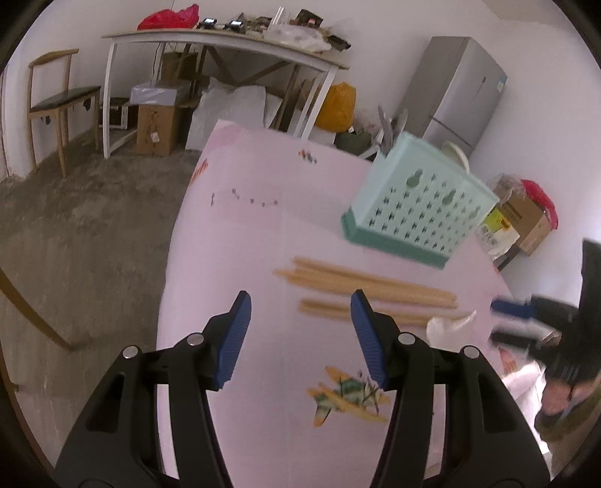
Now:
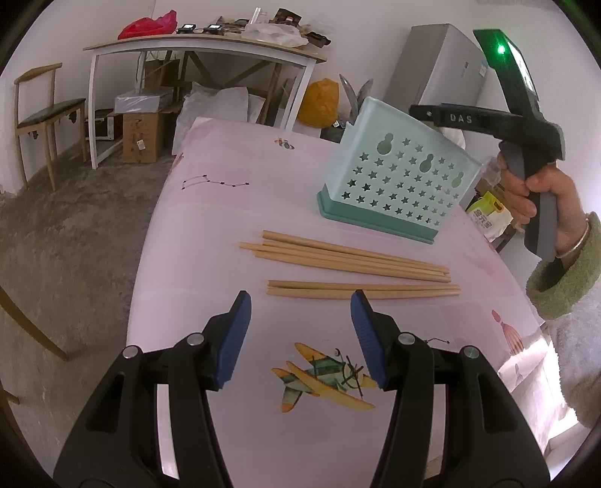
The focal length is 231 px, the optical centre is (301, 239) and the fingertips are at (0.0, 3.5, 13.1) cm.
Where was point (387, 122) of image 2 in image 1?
[419, 159]
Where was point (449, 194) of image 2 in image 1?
[464, 225]
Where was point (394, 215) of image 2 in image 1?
[412, 242]
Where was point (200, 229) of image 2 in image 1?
[235, 250]
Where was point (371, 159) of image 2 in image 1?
[399, 192]
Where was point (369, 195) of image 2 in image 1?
[392, 223]
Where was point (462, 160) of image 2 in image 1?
[481, 195]
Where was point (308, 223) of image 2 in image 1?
[334, 247]
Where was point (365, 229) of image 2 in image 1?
[386, 256]
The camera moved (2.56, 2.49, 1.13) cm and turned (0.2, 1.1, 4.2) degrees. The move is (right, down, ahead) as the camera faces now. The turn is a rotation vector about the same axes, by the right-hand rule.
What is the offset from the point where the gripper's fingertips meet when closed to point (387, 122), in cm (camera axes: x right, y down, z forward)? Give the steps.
Same point in image 1: (419, 159)
Lens distortion: too large to triangulate
Depth by eye ≈ 19.1 cm
Right of the camera ≈ 8.3 cm
Down from the camera ≈ -11.3 cm
From the fingertips = (right, down, depth) - fingertips = (8.3, -11.3, 19.1) - (0.0, 3.5, 13.1) = (8.3, -14.8, 6.0) cm
Between the fingers? no
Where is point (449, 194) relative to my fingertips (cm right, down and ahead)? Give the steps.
Same point in image 1: (464, 225)
Lens distortion: too large to triangulate
Depth by eye ≈ 25.2 cm
Right of the camera ≈ 19.2 cm
Down from the camera ≈ -5.9 cm
From the fingertips = (right, down, depth) - fingertips = (19.2, -5.9, 25.2) - (0.0, 3.5, 13.1) = (19.2, -9.4, 12.1) cm
Between the fingers? no
